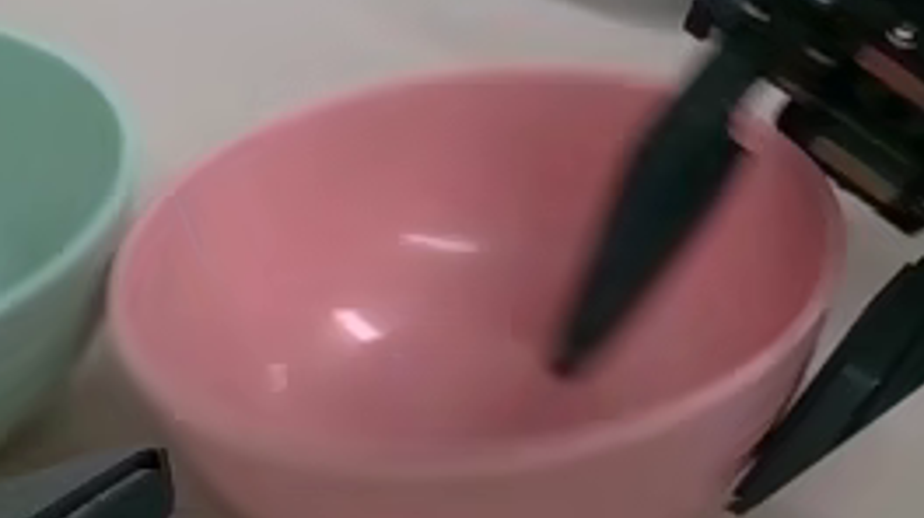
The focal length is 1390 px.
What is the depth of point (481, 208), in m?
0.30
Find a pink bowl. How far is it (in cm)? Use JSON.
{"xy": [337, 309], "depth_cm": 29.7}
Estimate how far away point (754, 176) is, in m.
0.26
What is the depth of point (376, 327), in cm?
29.9
